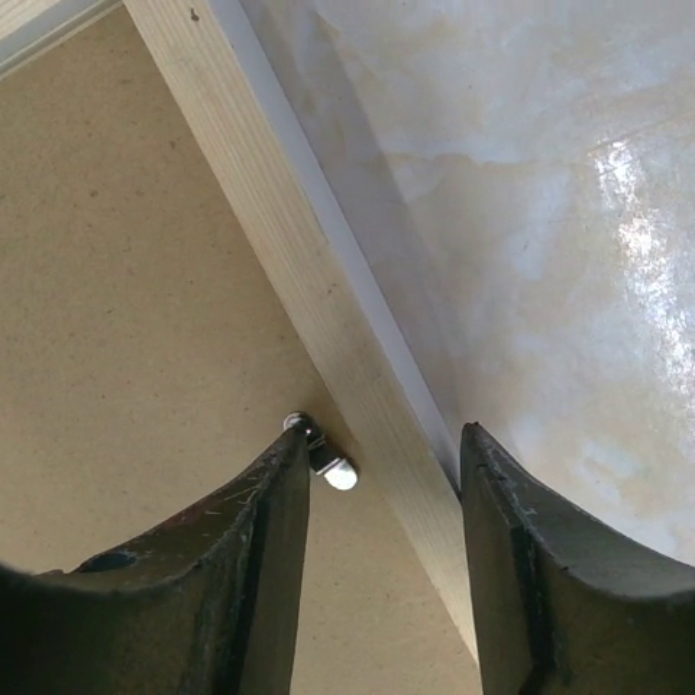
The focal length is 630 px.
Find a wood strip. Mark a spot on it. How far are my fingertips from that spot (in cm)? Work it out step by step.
Where the fingertips would meet: pixel (387, 438), depth ≈ 14.9 cm
Wood strip: pixel (206, 49), depth ≈ 11.2 cm
Forward = object depth - fingertip depth = 11.2 - 14.9 = -3.7 cm
Right of the fingertips ≈ -3.2 cm
Down from the fingertips ≈ -7.5 cm
Distance = √(forward² + right² + down²) = √((-3.7)² + (-3.2)² + (-7.5)²) = 9.0 cm
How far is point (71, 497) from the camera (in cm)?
16.4
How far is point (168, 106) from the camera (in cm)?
12.4
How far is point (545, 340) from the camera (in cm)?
14.6
